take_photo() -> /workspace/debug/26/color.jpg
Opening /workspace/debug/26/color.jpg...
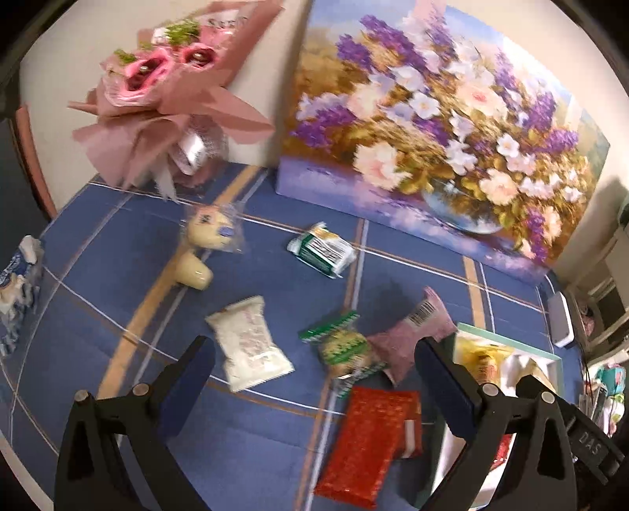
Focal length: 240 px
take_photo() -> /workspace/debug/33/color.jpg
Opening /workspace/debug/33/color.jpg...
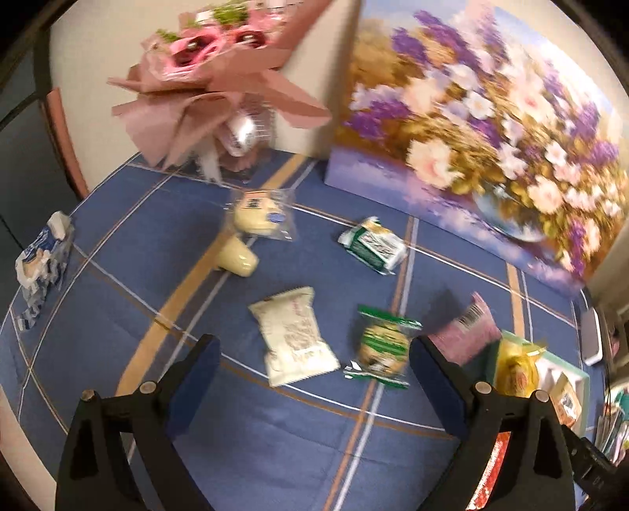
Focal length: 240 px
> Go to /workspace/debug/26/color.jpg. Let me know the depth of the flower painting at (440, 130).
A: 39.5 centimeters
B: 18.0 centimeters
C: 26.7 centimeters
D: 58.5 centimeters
C: 26.7 centimeters
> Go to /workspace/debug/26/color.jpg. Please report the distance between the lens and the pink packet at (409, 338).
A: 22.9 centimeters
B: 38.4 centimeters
A: 22.9 centimeters
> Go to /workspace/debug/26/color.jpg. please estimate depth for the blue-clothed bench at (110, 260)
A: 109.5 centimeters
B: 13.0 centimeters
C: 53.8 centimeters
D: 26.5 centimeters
D: 26.5 centimeters
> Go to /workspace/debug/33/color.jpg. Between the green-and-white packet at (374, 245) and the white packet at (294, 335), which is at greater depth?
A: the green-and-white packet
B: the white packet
A: the green-and-white packet
